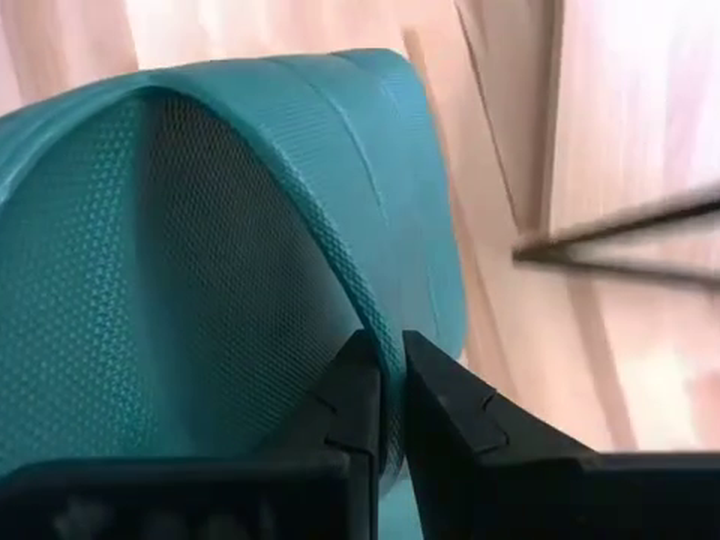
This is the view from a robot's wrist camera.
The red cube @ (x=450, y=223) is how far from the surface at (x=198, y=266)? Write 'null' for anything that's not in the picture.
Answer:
null
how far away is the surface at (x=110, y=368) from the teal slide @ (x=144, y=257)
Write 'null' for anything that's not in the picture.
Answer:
0.9 inches
